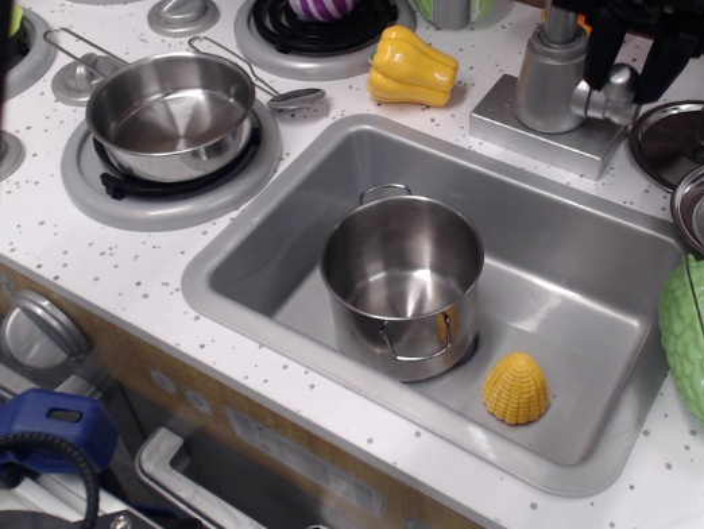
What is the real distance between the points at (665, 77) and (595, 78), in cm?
3.6
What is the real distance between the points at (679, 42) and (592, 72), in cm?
4.8
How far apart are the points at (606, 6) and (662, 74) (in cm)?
4.8
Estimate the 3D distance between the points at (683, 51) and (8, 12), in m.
0.339
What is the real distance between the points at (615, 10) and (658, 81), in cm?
4.6
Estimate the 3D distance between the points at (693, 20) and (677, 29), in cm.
0.9
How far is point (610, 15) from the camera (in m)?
0.404
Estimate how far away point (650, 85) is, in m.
0.428
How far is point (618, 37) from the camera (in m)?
0.411
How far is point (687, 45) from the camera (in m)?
0.403
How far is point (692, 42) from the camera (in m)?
0.401
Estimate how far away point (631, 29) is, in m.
0.416
